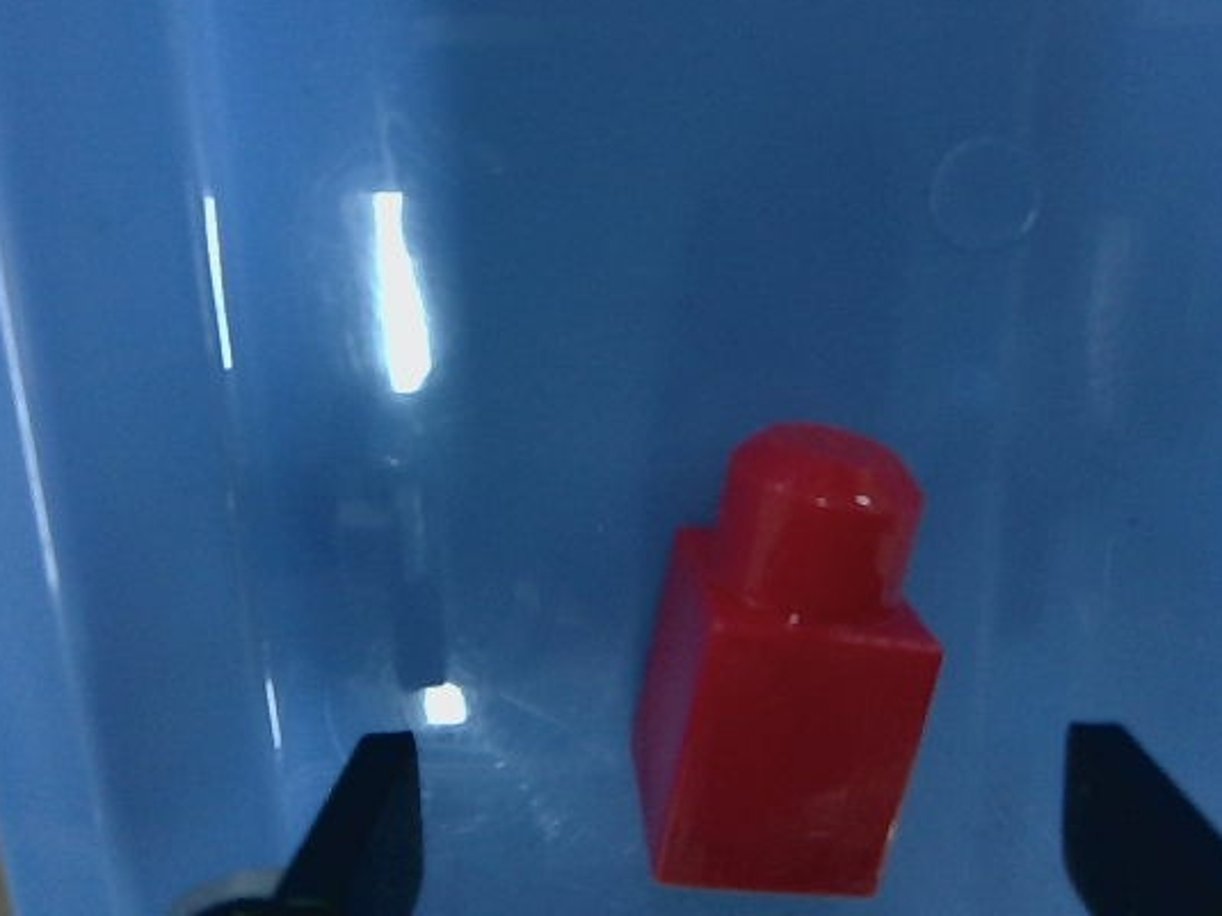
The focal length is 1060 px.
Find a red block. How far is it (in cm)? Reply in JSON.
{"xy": [784, 688], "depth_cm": 13.4}
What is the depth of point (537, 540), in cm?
15.4
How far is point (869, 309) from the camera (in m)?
0.151
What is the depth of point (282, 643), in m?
0.152
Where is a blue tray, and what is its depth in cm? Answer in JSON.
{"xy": [604, 94], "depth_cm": 13.9}
